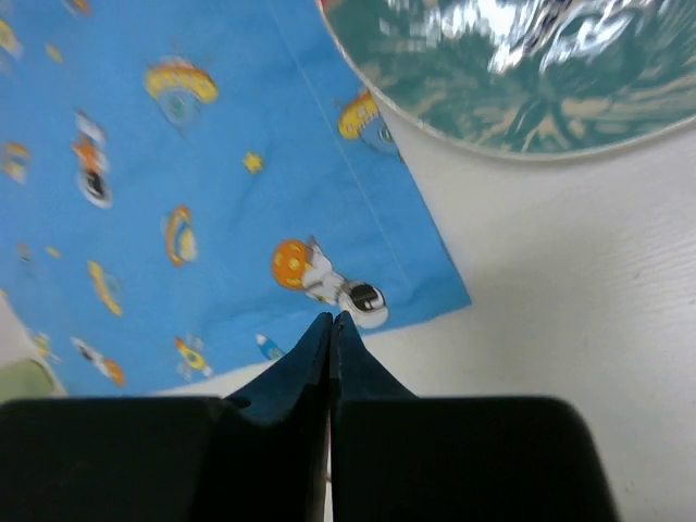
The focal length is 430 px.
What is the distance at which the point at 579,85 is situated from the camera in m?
0.174

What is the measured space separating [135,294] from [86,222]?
0.255 feet

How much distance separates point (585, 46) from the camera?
17.1cm

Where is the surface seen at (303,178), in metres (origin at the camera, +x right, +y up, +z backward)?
(-0.028, 0.052, -0.264)

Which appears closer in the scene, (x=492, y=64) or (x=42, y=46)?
(x=492, y=64)

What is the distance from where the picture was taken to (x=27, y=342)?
0.546 meters

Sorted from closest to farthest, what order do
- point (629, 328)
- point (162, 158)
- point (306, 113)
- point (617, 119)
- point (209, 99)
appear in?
point (617, 119) → point (629, 328) → point (306, 113) → point (209, 99) → point (162, 158)

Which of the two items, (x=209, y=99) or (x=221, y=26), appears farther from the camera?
(x=209, y=99)

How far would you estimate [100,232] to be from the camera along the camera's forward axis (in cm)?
38.0

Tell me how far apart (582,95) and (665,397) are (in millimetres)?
159

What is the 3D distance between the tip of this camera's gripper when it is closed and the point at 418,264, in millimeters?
113

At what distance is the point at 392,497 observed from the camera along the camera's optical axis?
0.096ft

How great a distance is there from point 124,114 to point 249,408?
31.4cm

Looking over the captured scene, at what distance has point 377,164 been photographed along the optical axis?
0.788ft

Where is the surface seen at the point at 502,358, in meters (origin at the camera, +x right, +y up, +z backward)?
(0.089, -0.055, -0.250)

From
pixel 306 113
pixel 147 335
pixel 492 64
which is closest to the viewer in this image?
pixel 492 64

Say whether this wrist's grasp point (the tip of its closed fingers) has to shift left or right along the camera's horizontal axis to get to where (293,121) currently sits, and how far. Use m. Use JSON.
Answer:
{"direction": "left", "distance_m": 0.028}

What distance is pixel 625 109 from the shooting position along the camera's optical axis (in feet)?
0.542

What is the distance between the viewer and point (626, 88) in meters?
0.165

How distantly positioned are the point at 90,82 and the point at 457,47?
0.901 feet

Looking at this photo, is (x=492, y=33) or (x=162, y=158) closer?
(x=492, y=33)

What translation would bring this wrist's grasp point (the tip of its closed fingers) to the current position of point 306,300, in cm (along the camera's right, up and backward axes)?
(-2.5, -0.6, -15.0)

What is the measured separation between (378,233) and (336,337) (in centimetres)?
14.5

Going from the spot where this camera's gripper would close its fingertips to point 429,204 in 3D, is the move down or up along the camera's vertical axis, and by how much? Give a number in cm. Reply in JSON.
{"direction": "up", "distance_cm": 5.2}

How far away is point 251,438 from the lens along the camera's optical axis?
4.3cm

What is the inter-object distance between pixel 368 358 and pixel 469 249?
151 millimetres

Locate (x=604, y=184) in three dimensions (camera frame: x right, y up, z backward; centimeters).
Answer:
(11.7, 3.7, -19.6)
